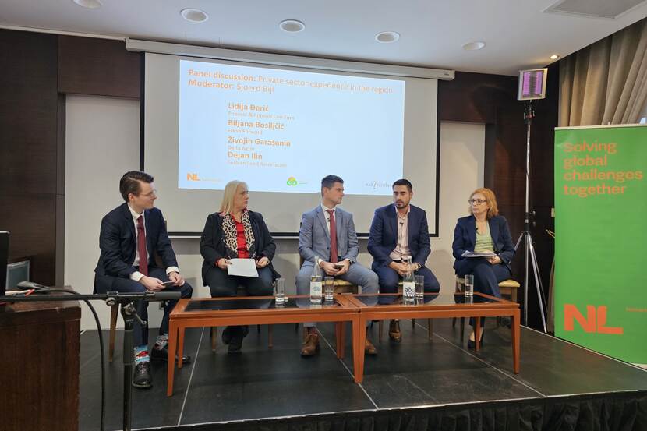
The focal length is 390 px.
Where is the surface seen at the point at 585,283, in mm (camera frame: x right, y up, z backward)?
(2067, -536, -3059)

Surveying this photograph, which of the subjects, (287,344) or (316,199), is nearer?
(287,344)

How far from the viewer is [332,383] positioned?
6.82 feet

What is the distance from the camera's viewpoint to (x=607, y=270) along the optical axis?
2965 millimetres

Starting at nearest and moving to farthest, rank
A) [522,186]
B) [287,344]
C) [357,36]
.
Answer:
[287,344] < [357,36] < [522,186]

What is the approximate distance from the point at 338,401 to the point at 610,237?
2.51m

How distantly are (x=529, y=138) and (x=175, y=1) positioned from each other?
11.3ft

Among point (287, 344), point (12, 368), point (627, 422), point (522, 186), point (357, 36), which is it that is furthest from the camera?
point (522, 186)

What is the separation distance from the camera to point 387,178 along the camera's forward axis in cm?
388

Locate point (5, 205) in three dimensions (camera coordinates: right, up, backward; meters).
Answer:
(-2.59, 0.08, -3.15)

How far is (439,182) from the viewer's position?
402 centimetres

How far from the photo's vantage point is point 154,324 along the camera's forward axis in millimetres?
3451

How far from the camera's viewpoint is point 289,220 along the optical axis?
3680mm

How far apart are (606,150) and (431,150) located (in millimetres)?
1452

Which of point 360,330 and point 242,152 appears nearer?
point 360,330

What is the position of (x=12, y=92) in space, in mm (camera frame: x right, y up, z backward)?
(-2535, 1005, -3158)

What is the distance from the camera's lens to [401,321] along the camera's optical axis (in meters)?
3.45

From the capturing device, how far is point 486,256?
3031 mm

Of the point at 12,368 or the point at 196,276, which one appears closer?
the point at 12,368

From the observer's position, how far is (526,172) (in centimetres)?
400

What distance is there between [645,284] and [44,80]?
497cm

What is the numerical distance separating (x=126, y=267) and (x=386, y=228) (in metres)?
1.94

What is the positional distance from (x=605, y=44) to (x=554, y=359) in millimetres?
2897
